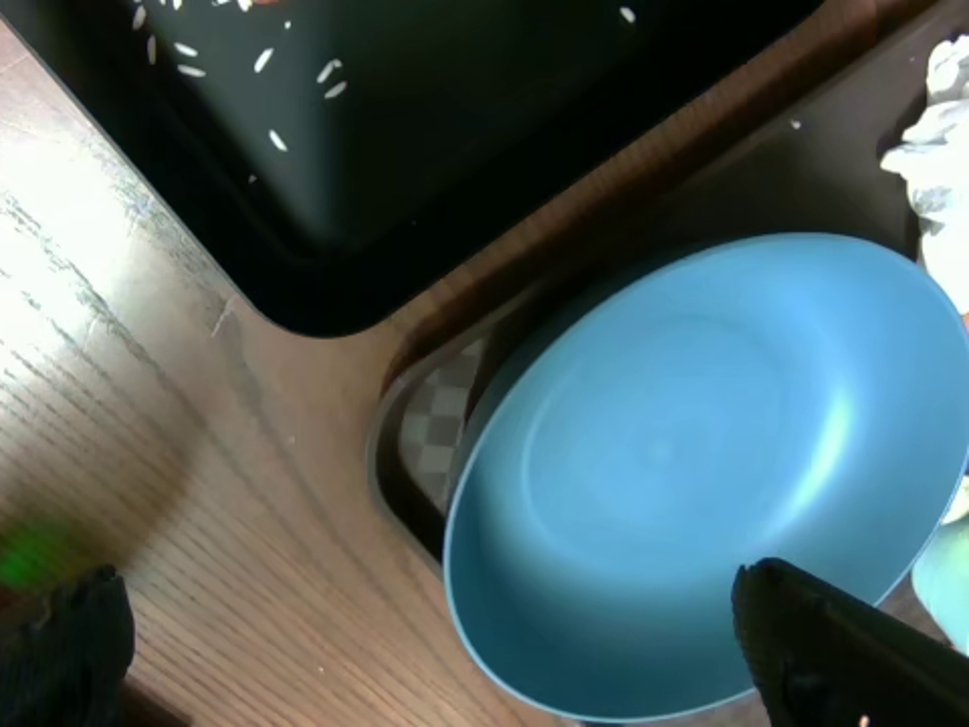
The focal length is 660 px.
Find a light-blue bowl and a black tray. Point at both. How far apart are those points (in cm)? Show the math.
Light-blue bowl: at (731, 427), depth ≈ 27.0 cm
Black tray: at (324, 271), depth ≈ 20.8 cm
Difference across the image ≈ 16.8 cm
Depth difference = 27.0 - 20.8 = 6.2 cm
Distance = sqrt(difference across the image^2 + depth difference^2) = sqrt(16.8^2 + 6.2^2) = 17.9 cm
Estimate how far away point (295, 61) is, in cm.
18.5
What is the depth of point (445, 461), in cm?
25.2
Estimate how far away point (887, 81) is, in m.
0.224
